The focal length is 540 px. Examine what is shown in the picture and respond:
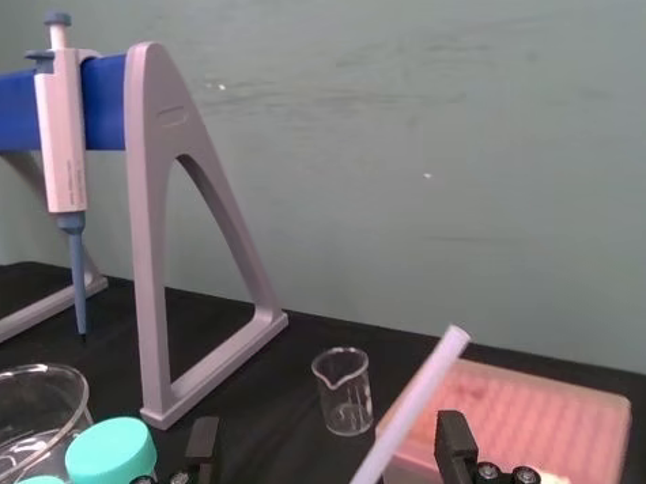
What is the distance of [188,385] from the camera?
1.402 feet

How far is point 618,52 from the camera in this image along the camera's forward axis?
0.54 metres

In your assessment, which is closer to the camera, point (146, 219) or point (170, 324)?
point (146, 219)

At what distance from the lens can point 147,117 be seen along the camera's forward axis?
0.36 meters

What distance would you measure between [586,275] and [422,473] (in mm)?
450

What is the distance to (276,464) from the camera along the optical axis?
36.1 cm

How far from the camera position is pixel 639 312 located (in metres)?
0.64

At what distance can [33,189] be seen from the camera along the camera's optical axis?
0.59m

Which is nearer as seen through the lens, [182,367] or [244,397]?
[244,397]

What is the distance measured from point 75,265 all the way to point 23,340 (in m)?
0.21

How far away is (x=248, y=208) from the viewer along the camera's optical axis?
2.900 feet

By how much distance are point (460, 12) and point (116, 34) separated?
1.893 feet

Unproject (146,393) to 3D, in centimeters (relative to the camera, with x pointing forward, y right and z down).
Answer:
(40.3, -13.6, 11.6)

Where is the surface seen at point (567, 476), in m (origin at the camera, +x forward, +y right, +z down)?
(0.258, 0.116, 0.112)

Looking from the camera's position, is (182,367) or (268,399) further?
(182,367)

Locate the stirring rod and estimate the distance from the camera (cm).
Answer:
(396,430), 17.8 cm

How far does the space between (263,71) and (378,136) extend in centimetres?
19.6

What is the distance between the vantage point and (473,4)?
0.59 m
